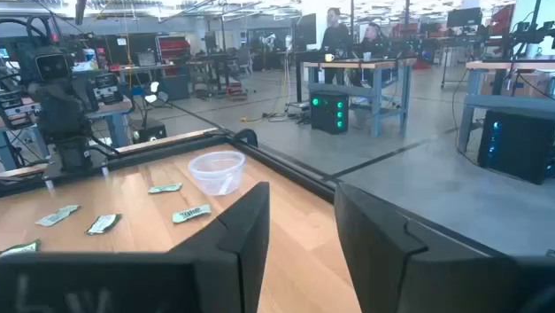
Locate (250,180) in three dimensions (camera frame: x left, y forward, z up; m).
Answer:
(0.053, 0.579, -0.048)

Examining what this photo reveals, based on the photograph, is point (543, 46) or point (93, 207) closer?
point (93, 207)

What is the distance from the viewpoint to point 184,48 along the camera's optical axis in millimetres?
4615

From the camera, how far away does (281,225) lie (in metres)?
0.43

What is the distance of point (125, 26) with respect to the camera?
4.30m

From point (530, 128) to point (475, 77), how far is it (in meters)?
0.71

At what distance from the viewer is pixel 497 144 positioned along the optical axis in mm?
2315

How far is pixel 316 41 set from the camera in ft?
11.74

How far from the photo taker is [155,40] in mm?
4444

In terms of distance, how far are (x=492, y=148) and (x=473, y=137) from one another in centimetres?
56.3

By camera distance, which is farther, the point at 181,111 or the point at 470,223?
the point at 181,111

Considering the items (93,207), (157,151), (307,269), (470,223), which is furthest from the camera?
(470,223)

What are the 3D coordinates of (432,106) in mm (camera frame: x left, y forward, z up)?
(-2010, 3730, 644)

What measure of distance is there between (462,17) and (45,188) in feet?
13.53

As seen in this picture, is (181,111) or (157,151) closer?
(157,151)

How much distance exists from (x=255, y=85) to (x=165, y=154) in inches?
172.19

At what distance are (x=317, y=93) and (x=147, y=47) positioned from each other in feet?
9.27

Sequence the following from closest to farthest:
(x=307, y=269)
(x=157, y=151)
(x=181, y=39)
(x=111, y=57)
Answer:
(x=307, y=269) → (x=157, y=151) → (x=111, y=57) → (x=181, y=39)

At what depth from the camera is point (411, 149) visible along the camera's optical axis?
113.27 inches

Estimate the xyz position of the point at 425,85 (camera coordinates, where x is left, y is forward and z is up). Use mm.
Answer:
(-1998, 3882, 959)

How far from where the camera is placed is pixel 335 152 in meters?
2.90

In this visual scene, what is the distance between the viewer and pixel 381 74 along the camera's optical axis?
122.80 inches

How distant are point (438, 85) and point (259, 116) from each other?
245.7 cm
